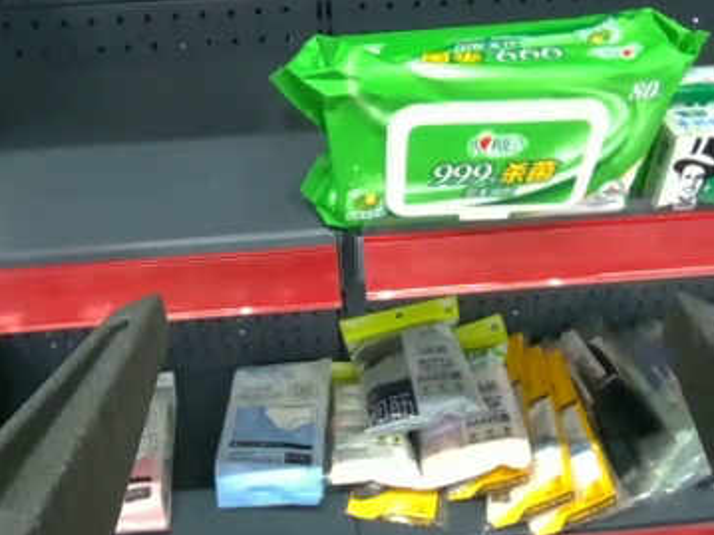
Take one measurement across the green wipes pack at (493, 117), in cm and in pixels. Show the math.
True size: about 10.1 cm
Endpoints: (486, 27), (502, 217)
Size in pixels = sqrt((502 - 486)^2 + (217 - 27)^2) = 191 px
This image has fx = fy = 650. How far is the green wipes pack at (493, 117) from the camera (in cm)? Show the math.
Depth = focal length * true size / size in pixels = 650 * 10.1 / 191 = 34.4 cm
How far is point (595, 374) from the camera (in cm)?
76.8
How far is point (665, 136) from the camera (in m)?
0.362
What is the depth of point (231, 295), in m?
0.389
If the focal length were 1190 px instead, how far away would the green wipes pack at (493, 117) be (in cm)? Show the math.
Depth = focal length * true size / size in pixels = 1190 * 10.1 / 191 = 62.9 cm
